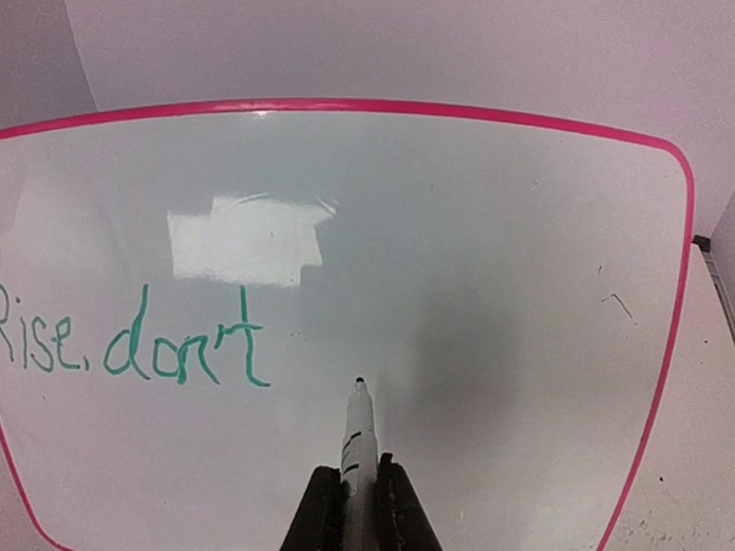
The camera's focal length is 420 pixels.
From the viewpoint of this photo, the green lettering at column 128, row 338 is 0.182 m away.
Depth comparison of pixel column 719, row 242 and pixel column 596, row 311: the farther is pixel column 719, row 242.
Looking at pixel column 22, row 158 and pixel column 10, row 392, the camera sits closer to pixel column 22, row 158.
Measured in 3D, the distance from pixel column 719, row 242 to the green lettering at column 128, row 338 is 0.722 m.
